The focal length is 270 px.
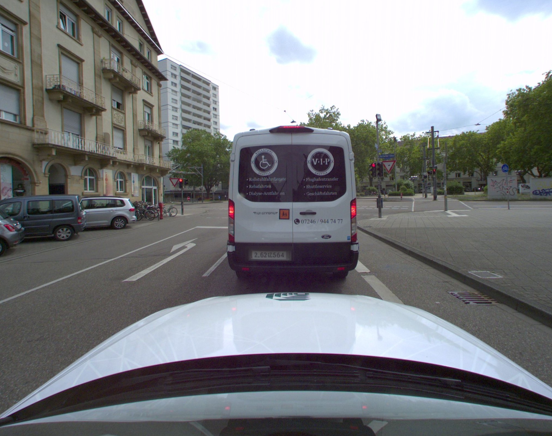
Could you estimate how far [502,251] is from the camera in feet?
18.3

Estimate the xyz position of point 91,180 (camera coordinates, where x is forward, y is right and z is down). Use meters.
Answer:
(20.84, -14.32, -2.99)

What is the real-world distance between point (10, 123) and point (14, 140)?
0.90 metres

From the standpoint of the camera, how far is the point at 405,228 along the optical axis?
378 inches

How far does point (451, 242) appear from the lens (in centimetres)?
686

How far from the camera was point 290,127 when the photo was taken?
3853 millimetres

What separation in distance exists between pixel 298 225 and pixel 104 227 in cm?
1414

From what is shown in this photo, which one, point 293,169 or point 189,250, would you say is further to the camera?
point 189,250

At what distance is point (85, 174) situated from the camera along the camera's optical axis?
68.5 ft

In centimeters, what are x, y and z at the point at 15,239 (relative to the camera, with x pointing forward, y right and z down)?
(835, -786, 59)

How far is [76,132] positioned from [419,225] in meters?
22.5

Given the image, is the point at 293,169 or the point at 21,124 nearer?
the point at 293,169

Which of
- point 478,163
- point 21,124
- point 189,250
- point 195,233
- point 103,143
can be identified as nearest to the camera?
point 189,250

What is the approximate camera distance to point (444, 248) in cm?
624

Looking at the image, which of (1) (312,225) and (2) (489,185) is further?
(2) (489,185)

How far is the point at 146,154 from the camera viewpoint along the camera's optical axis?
28.3 meters

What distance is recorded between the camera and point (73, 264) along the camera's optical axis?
6.94m

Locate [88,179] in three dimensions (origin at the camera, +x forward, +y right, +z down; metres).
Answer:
(20.13, -14.05, -2.89)

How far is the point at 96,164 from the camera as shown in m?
20.5

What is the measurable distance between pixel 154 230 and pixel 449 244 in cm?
1222

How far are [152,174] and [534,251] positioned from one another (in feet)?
101

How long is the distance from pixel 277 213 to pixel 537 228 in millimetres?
8958

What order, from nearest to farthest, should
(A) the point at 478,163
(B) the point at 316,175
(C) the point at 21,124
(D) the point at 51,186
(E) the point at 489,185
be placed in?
(B) the point at 316,175 < (C) the point at 21,124 < (D) the point at 51,186 < (E) the point at 489,185 < (A) the point at 478,163
